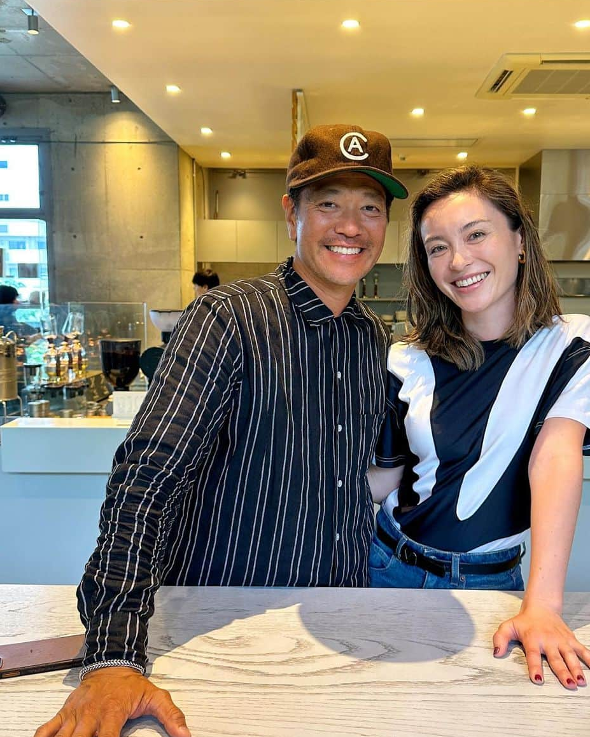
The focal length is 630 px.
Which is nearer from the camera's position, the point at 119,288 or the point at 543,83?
the point at 543,83

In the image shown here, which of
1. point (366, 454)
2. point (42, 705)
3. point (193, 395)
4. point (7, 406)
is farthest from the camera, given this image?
point (7, 406)

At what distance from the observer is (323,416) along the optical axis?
1254 millimetres

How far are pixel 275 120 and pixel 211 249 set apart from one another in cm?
237

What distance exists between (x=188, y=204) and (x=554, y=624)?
660 cm

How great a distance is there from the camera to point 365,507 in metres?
1.35

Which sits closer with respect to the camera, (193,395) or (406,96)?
(193,395)

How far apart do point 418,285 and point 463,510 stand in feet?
1.71

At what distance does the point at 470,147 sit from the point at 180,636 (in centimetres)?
620

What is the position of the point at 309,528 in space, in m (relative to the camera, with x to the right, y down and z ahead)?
(0.03, 0.31, 1.23)

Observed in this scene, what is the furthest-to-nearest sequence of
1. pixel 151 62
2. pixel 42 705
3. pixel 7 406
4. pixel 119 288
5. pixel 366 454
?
pixel 119 288 > pixel 151 62 > pixel 7 406 > pixel 366 454 > pixel 42 705

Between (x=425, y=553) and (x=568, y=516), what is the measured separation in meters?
0.32

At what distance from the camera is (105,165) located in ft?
21.8

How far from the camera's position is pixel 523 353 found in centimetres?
126

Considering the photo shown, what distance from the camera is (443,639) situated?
0.97m

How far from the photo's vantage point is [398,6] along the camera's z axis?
2.95 m

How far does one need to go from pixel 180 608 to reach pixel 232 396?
0.38 m

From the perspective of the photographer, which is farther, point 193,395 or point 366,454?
point 366,454

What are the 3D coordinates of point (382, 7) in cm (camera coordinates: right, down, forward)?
(42, -173, 296)

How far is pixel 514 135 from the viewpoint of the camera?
5723mm

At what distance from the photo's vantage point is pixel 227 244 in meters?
7.28

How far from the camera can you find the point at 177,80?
422 cm

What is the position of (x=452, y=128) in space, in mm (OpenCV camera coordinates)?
(1376, -2100, 5414)
